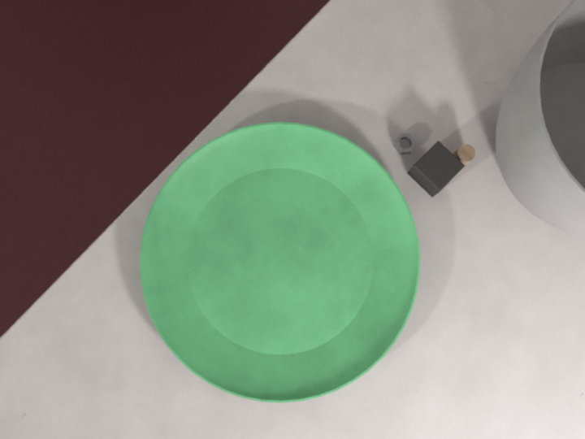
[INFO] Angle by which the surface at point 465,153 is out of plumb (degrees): 90°
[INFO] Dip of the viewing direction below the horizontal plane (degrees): 82°
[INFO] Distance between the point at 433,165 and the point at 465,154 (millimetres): 36 mm
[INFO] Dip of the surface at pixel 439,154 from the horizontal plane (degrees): 0°
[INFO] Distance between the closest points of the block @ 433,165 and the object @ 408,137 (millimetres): 11 mm
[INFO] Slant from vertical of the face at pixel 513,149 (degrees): 4°
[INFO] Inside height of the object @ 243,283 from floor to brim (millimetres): 19 mm
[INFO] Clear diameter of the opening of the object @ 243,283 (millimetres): 270 mm
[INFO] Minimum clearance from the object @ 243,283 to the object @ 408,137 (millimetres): 30 mm
